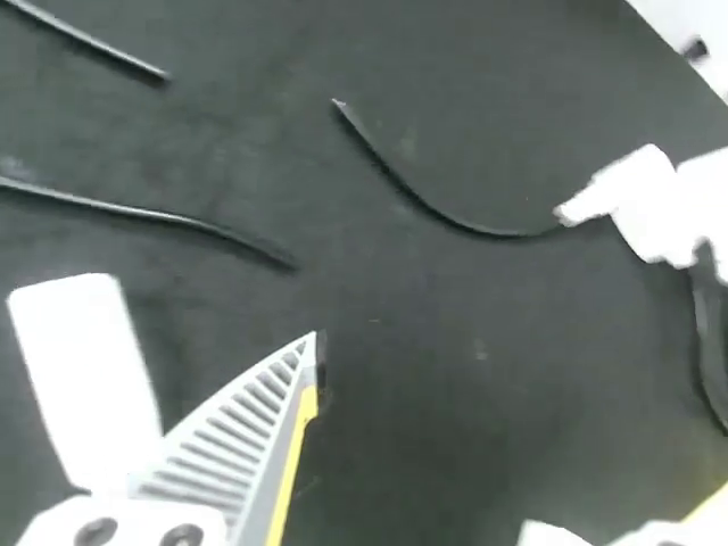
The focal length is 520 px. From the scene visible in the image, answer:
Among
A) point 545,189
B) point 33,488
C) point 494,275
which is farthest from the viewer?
point 545,189

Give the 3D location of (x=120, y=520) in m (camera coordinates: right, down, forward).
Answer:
(-0.032, 0.034, 0.071)

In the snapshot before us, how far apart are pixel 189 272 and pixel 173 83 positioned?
7.0 centimetres

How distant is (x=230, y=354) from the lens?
0.552 ft

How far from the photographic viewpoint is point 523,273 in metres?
0.237

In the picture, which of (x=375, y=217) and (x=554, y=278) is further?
(x=554, y=278)

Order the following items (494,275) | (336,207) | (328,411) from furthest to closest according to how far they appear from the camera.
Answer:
(494,275) → (336,207) → (328,411)

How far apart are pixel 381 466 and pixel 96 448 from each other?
3.61 inches

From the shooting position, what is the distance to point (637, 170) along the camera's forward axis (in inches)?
10.15

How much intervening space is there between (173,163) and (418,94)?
0.118 m

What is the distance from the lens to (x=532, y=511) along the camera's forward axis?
20.5cm

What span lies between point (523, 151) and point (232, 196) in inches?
6.04

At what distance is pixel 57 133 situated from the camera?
16.3 centimetres

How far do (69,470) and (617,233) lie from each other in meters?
0.267

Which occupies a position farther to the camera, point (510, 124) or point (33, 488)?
point (510, 124)

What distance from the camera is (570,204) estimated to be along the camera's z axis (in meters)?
0.255

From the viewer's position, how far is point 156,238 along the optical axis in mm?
168

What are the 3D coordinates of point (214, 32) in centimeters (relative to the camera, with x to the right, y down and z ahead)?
(-5.3, -9.1, 19.9)

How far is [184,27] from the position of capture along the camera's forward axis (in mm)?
194

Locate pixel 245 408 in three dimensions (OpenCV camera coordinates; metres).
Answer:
(-0.022, 0.028, 0.105)

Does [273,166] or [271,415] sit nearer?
[271,415]

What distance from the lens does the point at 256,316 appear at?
0.576 feet

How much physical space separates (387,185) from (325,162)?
2.9cm
